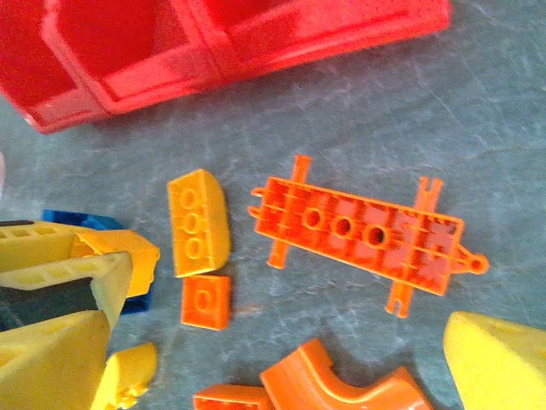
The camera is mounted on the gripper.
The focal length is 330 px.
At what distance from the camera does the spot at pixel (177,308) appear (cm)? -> About 23.9 centimeters.
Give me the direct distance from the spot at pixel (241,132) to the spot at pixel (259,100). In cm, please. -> About 2.5 centimeters.
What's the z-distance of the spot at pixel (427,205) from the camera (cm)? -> About 14.0 centimeters.
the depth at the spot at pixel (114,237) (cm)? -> About 20.5 centimeters.
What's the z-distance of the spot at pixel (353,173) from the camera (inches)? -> About 7.1 inches.
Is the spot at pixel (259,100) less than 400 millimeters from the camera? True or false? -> True.
